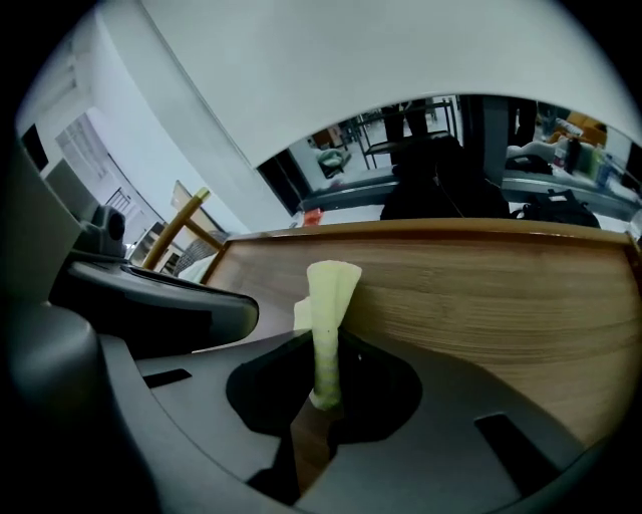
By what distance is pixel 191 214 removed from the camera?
25.9cm

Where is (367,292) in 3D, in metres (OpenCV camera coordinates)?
(0.031, 0.029, 0.114)

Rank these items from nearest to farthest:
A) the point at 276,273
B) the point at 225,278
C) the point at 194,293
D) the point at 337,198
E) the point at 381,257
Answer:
the point at 194,293, the point at 381,257, the point at 276,273, the point at 225,278, the point at 337,198

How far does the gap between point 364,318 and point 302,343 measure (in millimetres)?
48

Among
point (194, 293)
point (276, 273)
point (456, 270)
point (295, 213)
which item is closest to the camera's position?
point (194, 293)

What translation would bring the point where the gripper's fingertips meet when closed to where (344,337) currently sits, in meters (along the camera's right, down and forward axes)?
(0.017, -0.002, -0.020)

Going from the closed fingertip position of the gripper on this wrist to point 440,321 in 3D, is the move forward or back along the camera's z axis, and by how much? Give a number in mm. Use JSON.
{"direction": "back", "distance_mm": 29}

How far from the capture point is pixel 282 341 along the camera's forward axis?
7.8cm

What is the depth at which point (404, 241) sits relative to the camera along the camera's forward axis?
12.1cm

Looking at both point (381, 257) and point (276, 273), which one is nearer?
point (381, 257)

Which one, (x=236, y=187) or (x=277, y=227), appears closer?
(x=236, y=187)

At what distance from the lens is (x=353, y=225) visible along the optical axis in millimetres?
145

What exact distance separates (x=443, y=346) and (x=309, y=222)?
758mm

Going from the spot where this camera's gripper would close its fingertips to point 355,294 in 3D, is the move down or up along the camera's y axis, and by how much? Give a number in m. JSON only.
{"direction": "up", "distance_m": 0.022}

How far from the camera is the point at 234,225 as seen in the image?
700 millimetres

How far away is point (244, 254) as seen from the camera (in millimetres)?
260

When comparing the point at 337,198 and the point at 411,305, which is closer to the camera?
the point at 411,305

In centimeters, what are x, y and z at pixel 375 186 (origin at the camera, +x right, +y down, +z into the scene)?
(21.9, -31.5, 64.0)

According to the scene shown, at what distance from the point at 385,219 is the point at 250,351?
52.3cm

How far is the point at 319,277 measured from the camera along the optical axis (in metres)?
0.11

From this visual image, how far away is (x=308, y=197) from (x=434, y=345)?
0.93 metres

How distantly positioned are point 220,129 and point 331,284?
32.06 inches

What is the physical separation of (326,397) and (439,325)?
0.09 meters

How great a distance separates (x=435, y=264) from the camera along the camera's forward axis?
99 millimetres

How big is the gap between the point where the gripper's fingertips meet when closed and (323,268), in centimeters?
4.4

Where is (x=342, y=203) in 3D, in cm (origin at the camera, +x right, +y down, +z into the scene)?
(7.2, -25.0, 70.5)

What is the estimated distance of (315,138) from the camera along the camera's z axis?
2842mm
